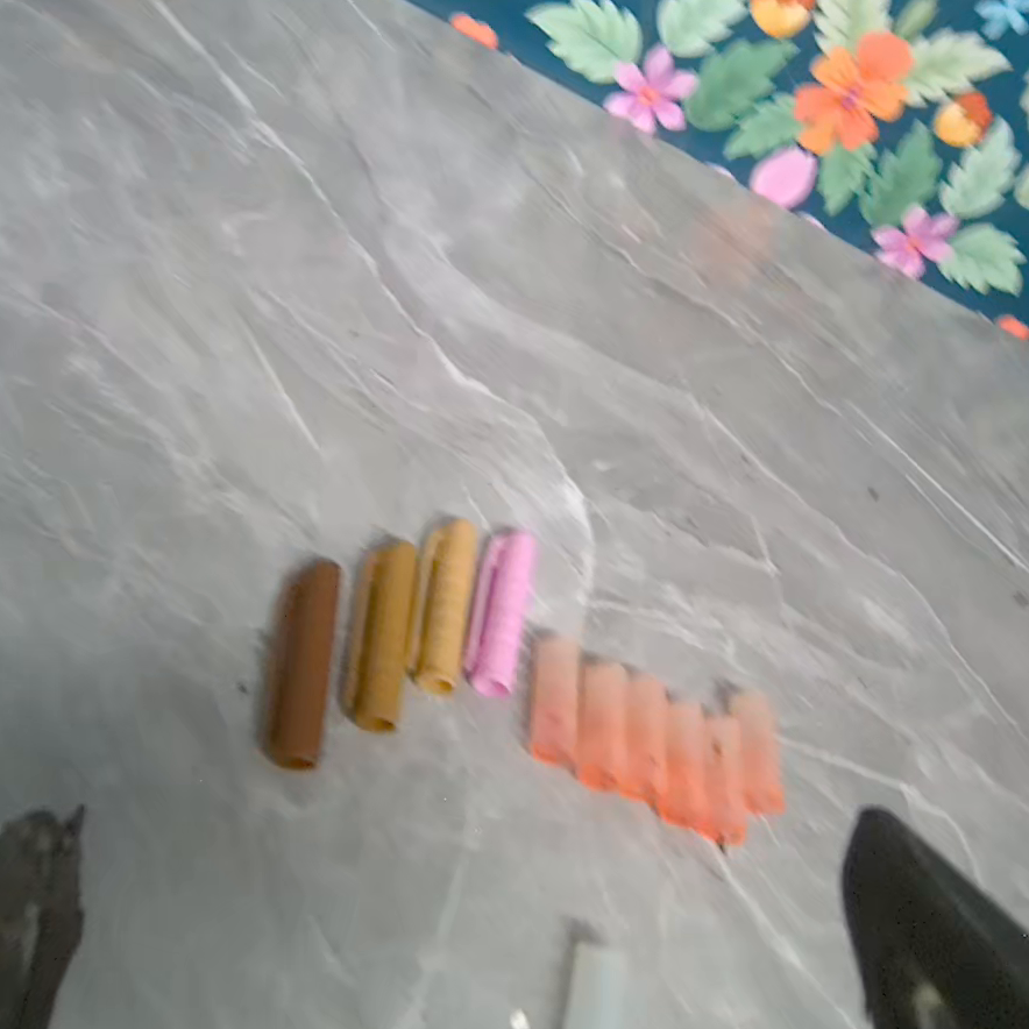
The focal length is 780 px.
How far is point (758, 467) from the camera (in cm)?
38.1
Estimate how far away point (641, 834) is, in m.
0.25
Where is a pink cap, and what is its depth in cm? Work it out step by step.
Pixel: (503, 574)
Endpoints: (485, 696), (511, 529)
Apparent size = √((511 - 485)² + (696 - 529)²) = 169 px
Real size ≈ 5.5 cm
Depth = focal length × real size / apparent size = 780 × 5.5 / 169 = 25.4 cm
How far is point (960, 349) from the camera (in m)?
0.55
